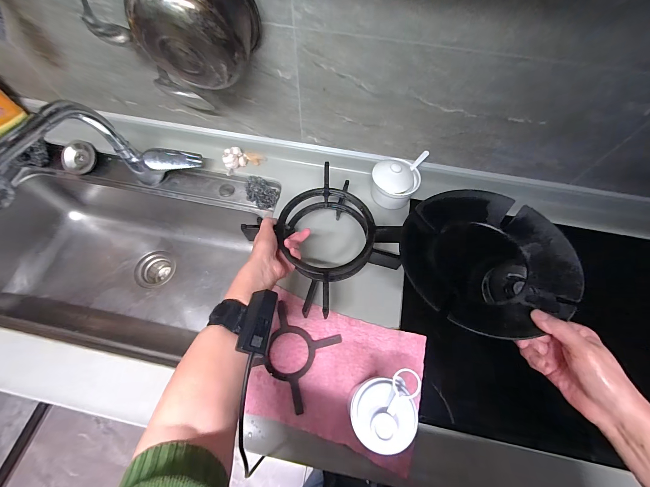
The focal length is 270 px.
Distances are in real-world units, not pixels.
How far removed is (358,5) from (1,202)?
1.853 feet

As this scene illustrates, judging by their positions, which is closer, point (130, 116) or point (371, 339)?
point (371, 339)

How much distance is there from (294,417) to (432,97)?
577 millimetres

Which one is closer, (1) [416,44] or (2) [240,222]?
(1) [416,44]

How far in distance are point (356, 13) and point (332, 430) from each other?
616mm

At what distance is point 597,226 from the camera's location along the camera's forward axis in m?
0.720

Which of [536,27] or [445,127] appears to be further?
[445,127]

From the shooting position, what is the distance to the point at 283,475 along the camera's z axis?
990 millimetres

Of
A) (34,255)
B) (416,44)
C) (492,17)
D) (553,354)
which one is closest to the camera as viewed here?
(553,354)

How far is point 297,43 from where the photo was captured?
442mm

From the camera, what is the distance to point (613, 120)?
440mm

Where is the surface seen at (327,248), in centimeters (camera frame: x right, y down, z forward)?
(0.4, 1.1, 56.8)

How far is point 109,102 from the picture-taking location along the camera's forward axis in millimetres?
620

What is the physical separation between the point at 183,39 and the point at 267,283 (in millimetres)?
338

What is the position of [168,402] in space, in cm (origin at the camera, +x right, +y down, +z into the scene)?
(-14.6, 14.9, 25.6)

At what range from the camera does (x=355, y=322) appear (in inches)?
19.58

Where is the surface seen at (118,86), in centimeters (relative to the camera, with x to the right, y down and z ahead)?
(-44.1, -33.6, 58.5)

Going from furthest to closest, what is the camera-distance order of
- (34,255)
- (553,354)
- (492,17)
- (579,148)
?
1. (34,255)
2. (579,148)
3. (492,17)
4. (553,354)

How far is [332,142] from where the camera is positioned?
60.2 centimetres

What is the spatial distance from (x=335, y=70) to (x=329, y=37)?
0.167ft

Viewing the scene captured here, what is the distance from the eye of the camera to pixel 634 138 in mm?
459

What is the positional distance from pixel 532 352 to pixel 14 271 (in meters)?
1.099

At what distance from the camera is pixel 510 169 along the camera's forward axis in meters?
0.567
